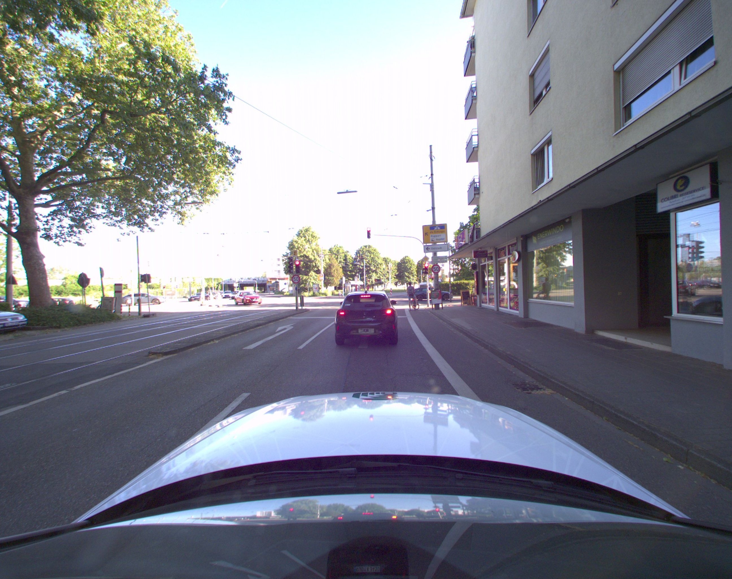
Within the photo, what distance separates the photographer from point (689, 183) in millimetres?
4428

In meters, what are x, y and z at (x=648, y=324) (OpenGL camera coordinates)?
(7.18, -0.95, -7.09)

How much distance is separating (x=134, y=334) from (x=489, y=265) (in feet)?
53.3

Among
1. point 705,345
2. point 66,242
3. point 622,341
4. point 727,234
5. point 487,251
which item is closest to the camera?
point 727,234

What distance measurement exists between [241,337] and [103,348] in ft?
11.2

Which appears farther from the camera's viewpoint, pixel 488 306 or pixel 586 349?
pixel 488 306

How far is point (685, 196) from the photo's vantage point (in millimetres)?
4493

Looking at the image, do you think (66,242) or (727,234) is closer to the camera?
(727,234)

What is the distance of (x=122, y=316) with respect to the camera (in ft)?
57.5

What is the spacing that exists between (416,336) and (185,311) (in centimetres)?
2170

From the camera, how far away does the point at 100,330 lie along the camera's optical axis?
39.6 ft

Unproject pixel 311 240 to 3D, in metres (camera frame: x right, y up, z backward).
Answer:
(-12.77, 9.89, -58.23)

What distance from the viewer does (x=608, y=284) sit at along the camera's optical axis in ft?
22.9

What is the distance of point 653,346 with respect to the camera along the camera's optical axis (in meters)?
5.36

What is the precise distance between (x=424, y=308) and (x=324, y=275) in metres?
38.1

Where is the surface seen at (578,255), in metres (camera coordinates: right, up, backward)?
(5.47, 0.83, -7.23)

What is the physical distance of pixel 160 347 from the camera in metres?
7.31

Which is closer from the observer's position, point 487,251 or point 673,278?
point 673,278

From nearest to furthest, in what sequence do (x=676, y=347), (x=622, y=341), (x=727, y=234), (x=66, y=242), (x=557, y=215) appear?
(x=727, y=234), (x=676, y=347), (x=622, y=341), (x=557, y=215), (x=66, y=242)

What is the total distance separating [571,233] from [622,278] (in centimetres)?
163

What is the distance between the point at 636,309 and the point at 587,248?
1909mm

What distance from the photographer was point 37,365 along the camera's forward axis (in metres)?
5.78

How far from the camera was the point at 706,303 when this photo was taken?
4.53m
